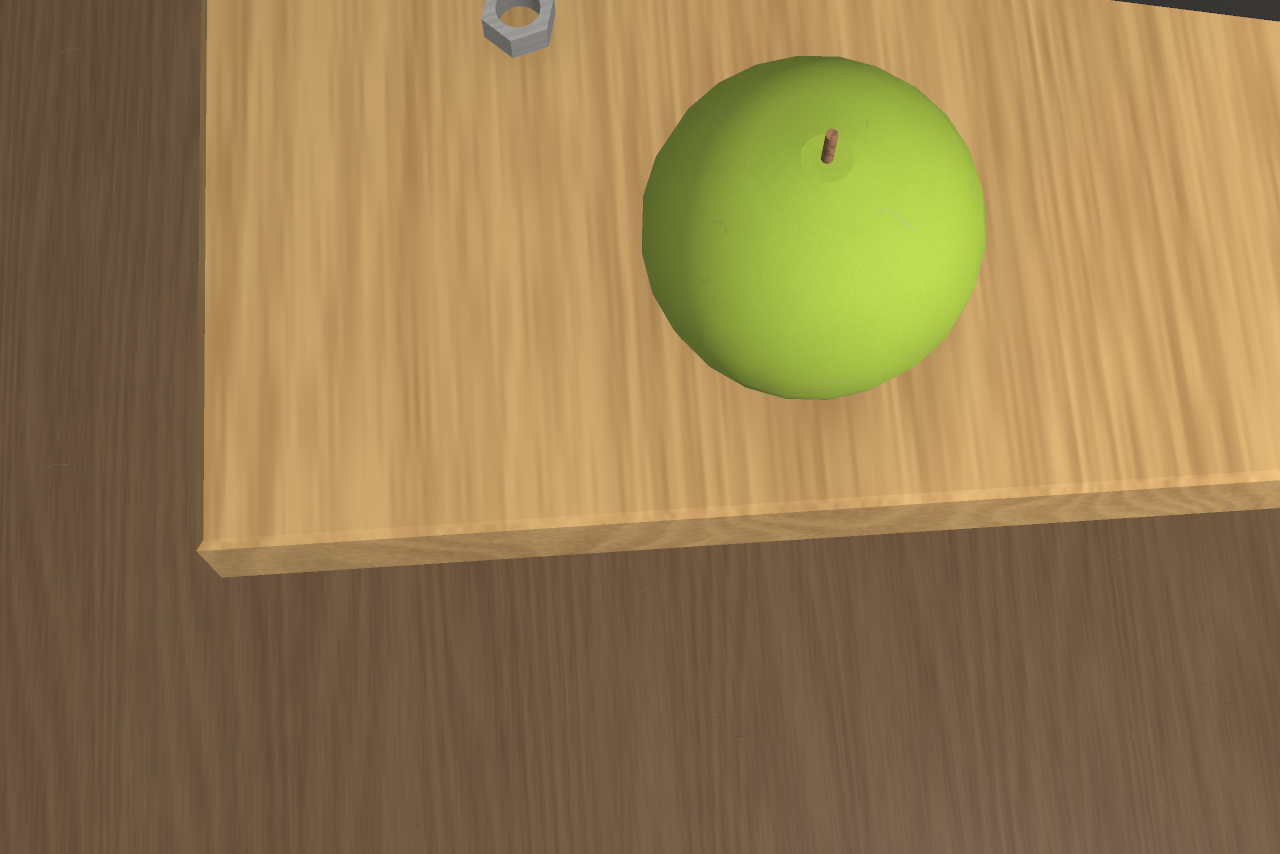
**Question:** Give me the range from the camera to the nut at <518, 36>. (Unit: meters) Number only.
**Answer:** 0.436

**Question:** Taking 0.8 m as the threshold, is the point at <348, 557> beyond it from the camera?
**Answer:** no

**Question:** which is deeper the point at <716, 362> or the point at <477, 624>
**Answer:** point at <477, 624>

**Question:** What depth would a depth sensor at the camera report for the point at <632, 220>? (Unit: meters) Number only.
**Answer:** 0.431

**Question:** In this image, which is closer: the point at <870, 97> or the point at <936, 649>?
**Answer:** point at <870, 97>

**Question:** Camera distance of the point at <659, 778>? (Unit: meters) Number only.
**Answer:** 1.171

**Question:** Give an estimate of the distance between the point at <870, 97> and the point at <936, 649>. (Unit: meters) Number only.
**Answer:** 0.868

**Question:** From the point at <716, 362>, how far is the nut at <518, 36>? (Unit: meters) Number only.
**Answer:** 0.105

